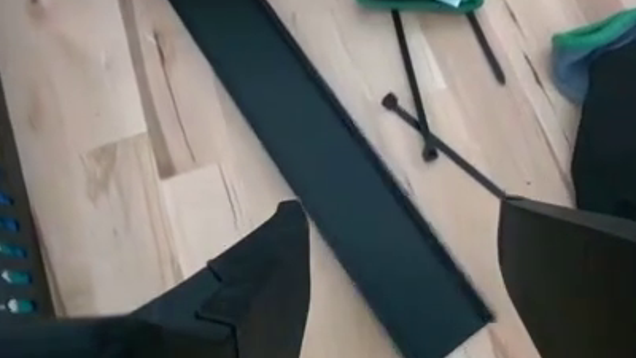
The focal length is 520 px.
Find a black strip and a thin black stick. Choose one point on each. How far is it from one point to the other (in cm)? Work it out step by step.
Black strip: pixel (411, 282), depth: about 27.6 cm
Thin black stick: pixel (390, 102), depth: about 30.9 cm
Difference across the image: about 9.8 cm
Depth difference = 30.9 - 27.6 = 3.3 cm
Straight-line distance = sqrt(difference across the image^2 + depth difference^2) = sqrt(9.8^2 + 3.3^2) = 10.3 cm
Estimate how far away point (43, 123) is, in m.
0.301
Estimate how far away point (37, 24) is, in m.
0.322
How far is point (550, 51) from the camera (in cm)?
32.4
